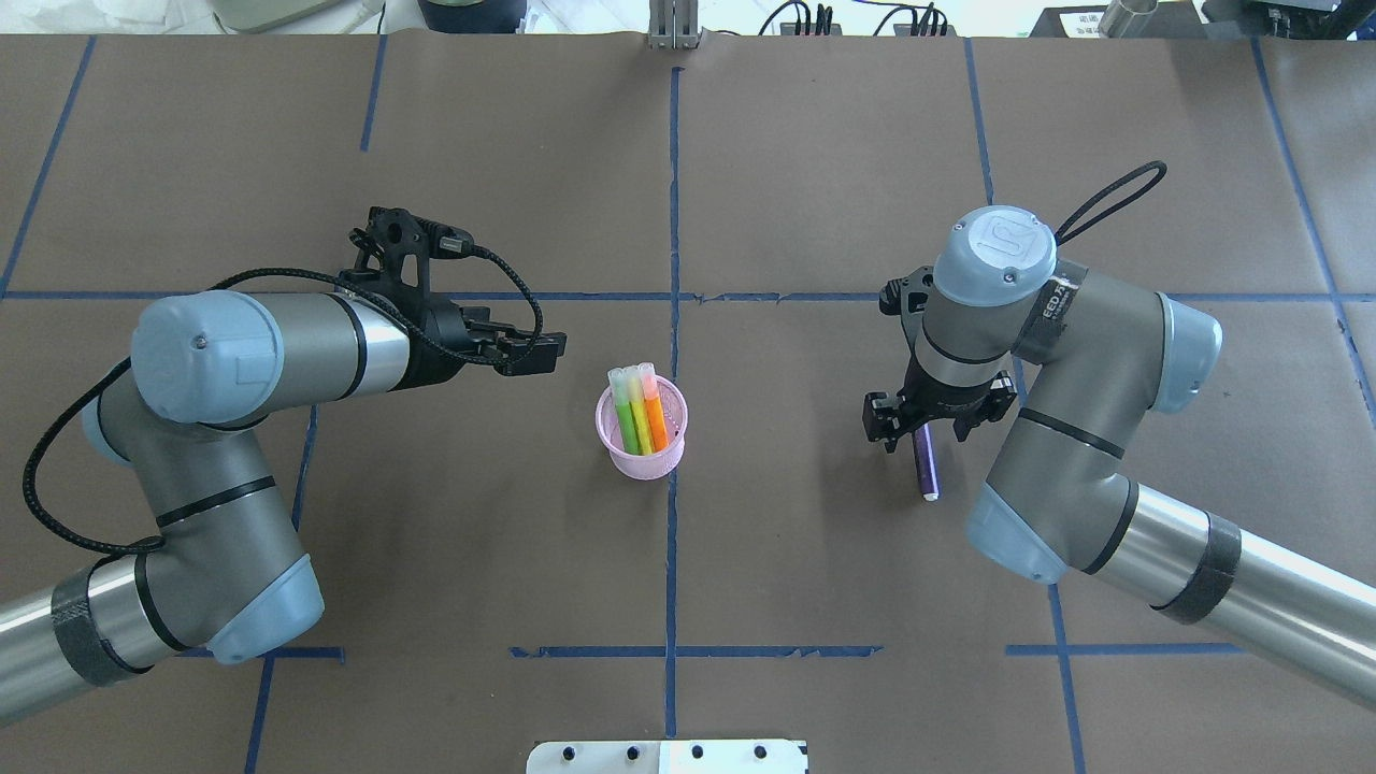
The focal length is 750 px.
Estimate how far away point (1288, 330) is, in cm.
89.4
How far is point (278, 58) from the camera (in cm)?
102.1
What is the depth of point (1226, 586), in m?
0.490
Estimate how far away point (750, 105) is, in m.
1.000
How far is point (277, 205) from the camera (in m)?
0.937
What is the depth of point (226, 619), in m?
0.492
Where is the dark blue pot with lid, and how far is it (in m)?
(442, 15), 1.111 m
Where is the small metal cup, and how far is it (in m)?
(1120, 18), 1.076 m
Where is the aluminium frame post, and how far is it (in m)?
(672, 24), 0.994 m
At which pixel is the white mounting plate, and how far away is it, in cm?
(547, 756), 71.0 cm
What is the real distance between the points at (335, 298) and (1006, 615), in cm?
68.8
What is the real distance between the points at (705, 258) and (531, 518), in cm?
36.9
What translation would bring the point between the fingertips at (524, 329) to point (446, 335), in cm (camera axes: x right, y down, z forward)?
-2.7, 1.6, -14.2
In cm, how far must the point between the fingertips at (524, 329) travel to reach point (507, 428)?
16.4
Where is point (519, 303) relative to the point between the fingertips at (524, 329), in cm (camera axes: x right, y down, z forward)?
-4.2, -4.3, 16.7
